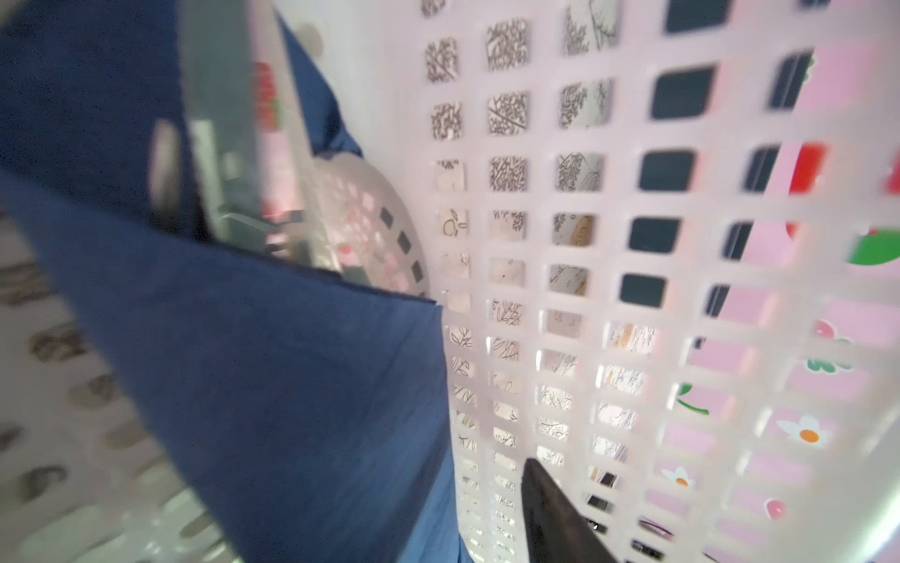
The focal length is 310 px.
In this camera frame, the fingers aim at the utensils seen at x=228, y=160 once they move up.
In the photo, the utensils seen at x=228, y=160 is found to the left of the gripper.
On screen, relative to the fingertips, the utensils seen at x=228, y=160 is higher.
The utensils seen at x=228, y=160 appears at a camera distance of 58 mm.
